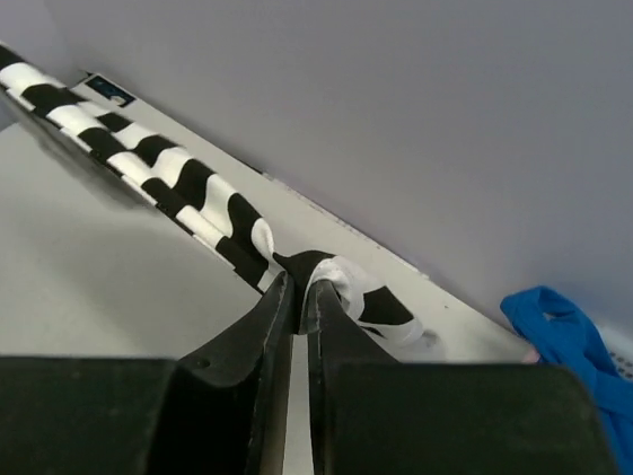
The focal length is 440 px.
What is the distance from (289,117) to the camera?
0.606m

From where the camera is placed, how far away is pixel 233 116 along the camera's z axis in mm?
688

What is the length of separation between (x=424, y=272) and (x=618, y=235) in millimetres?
281

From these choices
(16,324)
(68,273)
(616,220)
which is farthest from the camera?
(68,273)

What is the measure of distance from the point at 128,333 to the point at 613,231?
58.1 cm

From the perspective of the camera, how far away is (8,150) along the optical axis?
2.445 ft

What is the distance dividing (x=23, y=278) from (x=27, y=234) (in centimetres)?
7.5

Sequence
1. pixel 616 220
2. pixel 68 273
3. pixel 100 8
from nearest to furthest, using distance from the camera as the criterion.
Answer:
1. pixel 616 220
2. pixel 68 273
3. pixel 100 8

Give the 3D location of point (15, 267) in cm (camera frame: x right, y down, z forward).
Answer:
(-42.9, 4.3, 62.9)

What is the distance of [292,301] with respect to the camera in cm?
11.7

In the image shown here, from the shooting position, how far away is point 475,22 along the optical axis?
368 millimetres

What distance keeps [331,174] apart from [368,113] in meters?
0.141

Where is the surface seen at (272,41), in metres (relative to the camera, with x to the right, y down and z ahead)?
(-0.052, -0.234, 0.524)

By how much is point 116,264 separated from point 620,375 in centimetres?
67.0

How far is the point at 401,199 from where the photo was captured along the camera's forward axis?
0.584 meters

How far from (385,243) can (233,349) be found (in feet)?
1.992

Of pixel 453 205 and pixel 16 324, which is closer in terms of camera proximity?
pixel 453 205

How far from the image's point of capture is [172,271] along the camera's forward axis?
640 millimetres

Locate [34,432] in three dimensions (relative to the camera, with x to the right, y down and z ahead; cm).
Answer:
(-1.9, 1.3, 3.0)

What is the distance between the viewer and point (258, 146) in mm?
702

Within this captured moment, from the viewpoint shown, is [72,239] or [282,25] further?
[72,239]

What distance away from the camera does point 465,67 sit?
1.316 ft

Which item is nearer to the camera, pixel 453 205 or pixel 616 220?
pixel 616 220
